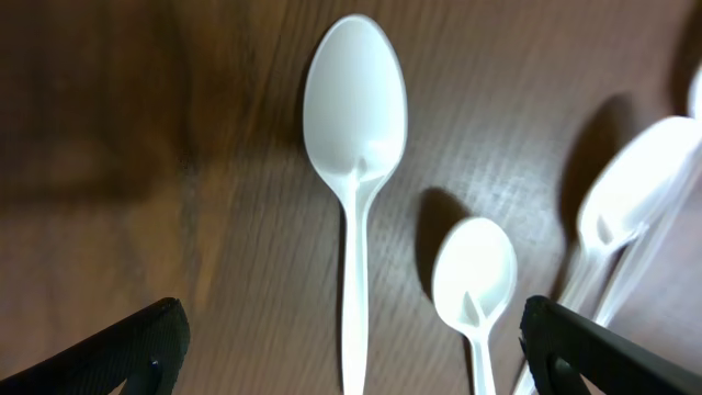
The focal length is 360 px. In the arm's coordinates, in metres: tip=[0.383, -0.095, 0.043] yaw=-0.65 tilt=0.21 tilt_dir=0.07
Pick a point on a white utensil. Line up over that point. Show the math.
White utensil: at (627, 196)
Spot straight below the gripper: (327, 242)
Offset right in the picture ≈ 0.138 m
Offset up in the picture ≈ 0.014 m
Picture right, in the arm's axes = (cos(yaw), sin(yaw)) = (cos(-0.65), sin(-0.65)) = (0.796, -0.605)
Picture up, in the arm's axes = (-sin(yaw), cos(yaw)) = (0.605, 0.796)
Move = offset right × picture right + offset up × picture up = 0.138 × (0.796, -0.605) + 0.014 × (0.605, 0.796) = (0.118, -0.072) m
Target = tip + move = (0.383, -0.095) + (0.118, -0.072) = (0.501, -0.167) m
Length of the move = √(0.118² + (-0.072)²) = 0.138 m
Already lined up (within 0.02 m)? 0.138 ≥ 0.02, so no
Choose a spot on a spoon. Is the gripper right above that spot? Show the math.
Spoon: at (474, 283)
Spot straight below the gripper: (327, 242)
Offset right in the picture ≈ 0.065 m
Offset up in the picture ≈ -0.023 m
Picture right, in the arm's axes = (cos(yaw), sin(yaw)) = (cos(-0.65), sin(-0.65)) = (0.796, -0.605)
Picture up, in the arm's axes = (-sin(yaw), cos(yaw)) = (0.605, 0.796)
Move = offset right × picture right + offset up × picture up = 0.065 × (0.796, -0.605) + (-0.023) × (0.605, 0.796) = (0.038, -0.058) m
Target = tip + move = (0.383, -0.095) + (0.038, -0.058) = (0.421, -0.153) m
Length of the move = √(0.038² + (-0.058)²) = 0.069 m
Lined up (within 0.02 m)? 0.069 ≥ 0.02, so no
